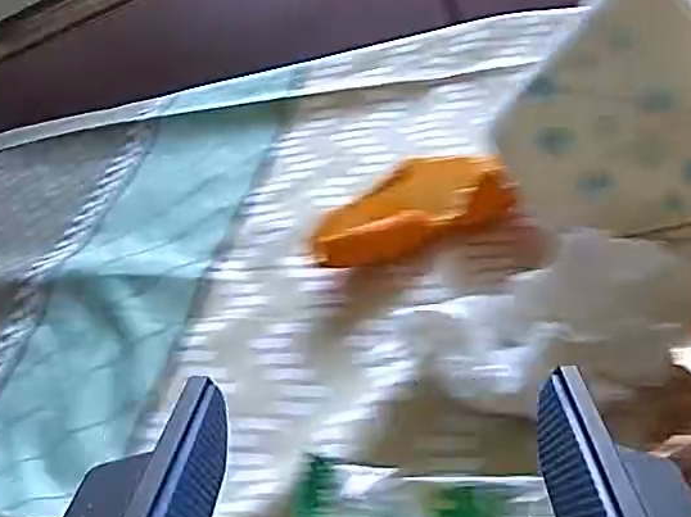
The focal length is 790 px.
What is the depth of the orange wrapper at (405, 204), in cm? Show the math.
True size ~ 3.3 cm
Opposite edges: (392, 169), (422, 251)
Size in the image = sqrt((422 - 392)**2 + (251 - 169)**2) = 87 px
Distance = focal length * true size / size in the image = 790 * 3.3 / 87 = 30.0 cm
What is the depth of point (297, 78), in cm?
41.6
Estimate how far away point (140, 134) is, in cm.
42.9
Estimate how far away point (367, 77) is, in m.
0.398
